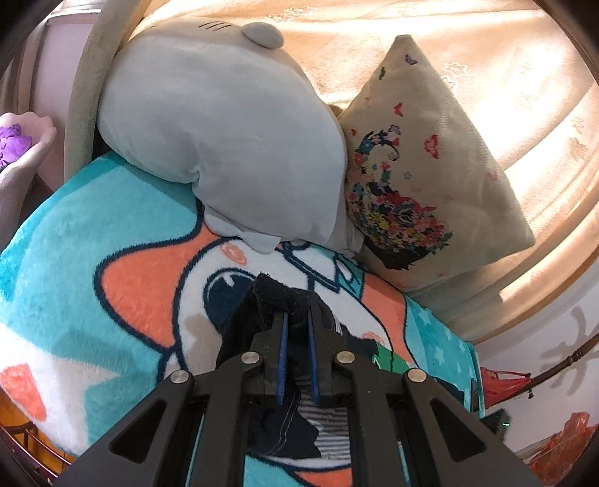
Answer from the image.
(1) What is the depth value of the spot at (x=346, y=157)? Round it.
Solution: About 10 in.
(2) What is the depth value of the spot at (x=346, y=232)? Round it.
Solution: About 14 in.
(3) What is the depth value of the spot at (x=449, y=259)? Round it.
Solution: About 12 in.
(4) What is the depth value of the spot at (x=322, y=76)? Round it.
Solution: About 10 in.
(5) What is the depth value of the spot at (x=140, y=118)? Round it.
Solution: About 7 in.
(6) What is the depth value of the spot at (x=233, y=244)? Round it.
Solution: About 11 in.
